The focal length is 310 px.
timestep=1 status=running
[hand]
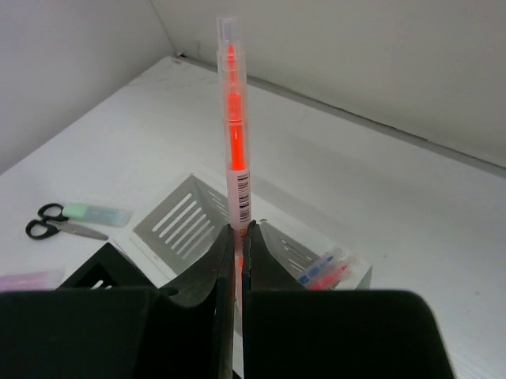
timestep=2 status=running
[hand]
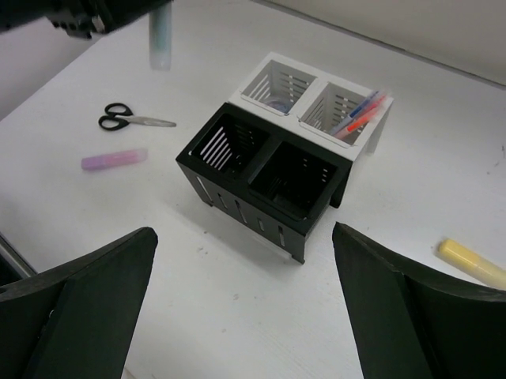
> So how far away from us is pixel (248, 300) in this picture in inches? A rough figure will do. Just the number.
17
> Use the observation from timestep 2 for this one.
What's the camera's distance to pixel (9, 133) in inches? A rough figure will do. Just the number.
25
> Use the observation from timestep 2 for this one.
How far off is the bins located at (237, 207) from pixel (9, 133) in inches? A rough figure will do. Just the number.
22
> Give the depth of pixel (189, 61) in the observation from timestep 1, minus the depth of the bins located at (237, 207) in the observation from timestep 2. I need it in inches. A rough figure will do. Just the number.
13
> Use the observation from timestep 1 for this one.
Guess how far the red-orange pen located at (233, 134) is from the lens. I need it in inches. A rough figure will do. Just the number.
5
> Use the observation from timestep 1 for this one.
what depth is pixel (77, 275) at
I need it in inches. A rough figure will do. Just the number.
10
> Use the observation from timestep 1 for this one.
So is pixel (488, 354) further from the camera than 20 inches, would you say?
no
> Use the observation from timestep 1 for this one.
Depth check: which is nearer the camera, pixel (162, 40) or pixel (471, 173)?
pixel (471, 173)
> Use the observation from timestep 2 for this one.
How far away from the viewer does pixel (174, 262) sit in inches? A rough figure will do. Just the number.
18
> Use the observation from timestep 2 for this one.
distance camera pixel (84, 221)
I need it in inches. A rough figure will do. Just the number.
20
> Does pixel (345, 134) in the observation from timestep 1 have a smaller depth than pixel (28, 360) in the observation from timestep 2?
no
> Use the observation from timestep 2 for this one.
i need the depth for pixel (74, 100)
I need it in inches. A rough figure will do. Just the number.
26
